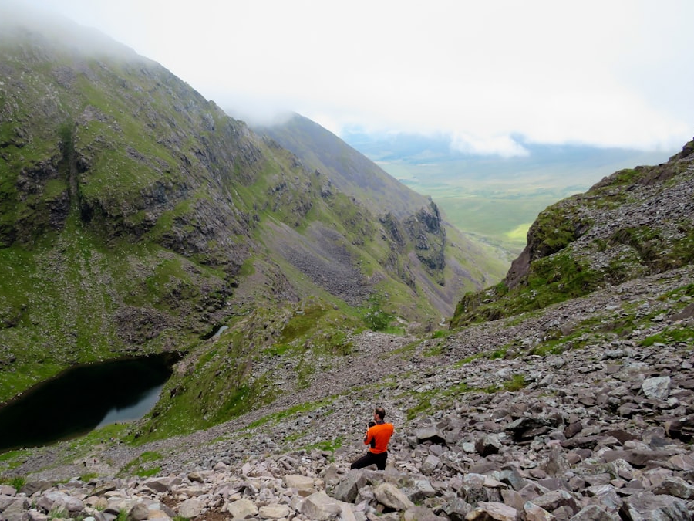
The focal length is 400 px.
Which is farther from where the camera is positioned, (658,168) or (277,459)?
(658,168)

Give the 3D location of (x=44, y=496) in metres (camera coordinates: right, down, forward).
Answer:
(-8.53, 6.65, 11.04)

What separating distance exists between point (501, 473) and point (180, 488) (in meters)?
10.9

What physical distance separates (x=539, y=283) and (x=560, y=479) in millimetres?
40958

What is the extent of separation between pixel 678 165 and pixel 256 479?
2489 inches

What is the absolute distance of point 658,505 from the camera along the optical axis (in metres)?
8.22

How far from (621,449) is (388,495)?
692cm

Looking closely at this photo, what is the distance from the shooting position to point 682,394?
14.1 meters

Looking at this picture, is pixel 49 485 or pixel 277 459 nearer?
pixel 49 485

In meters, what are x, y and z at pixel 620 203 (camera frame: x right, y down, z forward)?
(35.85, -7.46, 53.29)

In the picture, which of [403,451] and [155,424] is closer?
[403,451]

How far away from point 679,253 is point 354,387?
1316 inches

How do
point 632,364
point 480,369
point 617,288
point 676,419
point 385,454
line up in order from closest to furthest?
1. point 676,419
2. point 385,454
3. point 632,364
4. point 480,369
5. point 617,288

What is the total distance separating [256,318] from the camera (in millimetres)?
77240

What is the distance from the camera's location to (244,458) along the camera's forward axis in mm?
27369

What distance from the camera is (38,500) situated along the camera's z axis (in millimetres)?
10831

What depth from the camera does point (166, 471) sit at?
3433cm

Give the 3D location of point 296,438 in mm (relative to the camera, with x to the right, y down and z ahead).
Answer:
(-3806, 13271, 29741)

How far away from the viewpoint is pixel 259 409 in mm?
48944

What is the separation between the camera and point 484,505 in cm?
970

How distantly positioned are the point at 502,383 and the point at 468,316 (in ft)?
103

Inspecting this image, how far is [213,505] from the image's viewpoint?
487 inches

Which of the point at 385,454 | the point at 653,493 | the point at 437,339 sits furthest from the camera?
the point at 437,339
